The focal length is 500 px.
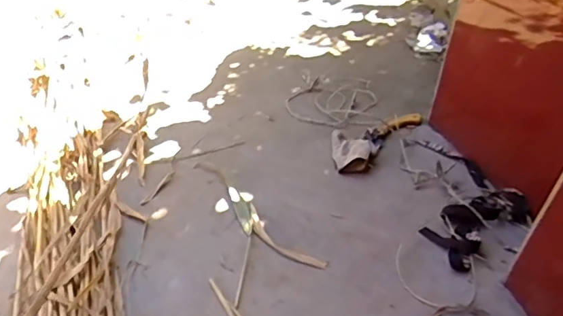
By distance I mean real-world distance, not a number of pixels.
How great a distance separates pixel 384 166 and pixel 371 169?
0.049 metres

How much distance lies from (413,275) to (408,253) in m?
0.079

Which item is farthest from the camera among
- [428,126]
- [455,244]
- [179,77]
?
[179,77]

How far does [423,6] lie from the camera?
2.539 metres

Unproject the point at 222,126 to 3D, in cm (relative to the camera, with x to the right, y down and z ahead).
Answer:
(-20.6, -11.2, 175.8)

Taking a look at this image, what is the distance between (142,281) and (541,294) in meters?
0.871

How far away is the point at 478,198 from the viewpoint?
4.318ft

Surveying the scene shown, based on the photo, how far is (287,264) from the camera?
1.196 m

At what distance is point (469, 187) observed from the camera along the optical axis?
53.85 inches

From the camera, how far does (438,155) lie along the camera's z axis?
4.964 ft

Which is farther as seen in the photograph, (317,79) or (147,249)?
(317,79)

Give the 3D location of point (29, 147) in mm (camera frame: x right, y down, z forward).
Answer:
(-827, -36, 1633)

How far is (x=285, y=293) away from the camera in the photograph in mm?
1132

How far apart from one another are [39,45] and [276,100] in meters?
1.123

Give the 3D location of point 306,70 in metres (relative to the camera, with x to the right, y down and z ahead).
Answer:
(0.101, -0.348, 2.000)

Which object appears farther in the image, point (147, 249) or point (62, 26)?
point (62, 26)

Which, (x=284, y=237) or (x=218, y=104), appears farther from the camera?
(x=218, y=104)

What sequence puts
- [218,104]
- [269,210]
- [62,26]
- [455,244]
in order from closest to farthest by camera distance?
[455,244]
[269,210]
[218,104]
[62,26]

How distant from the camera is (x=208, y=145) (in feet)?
5.489

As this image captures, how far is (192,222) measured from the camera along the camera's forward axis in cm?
133.5

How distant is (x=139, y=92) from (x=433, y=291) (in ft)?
4.358

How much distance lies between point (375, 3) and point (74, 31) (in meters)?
1.577

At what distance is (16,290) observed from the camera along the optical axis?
115.4cm
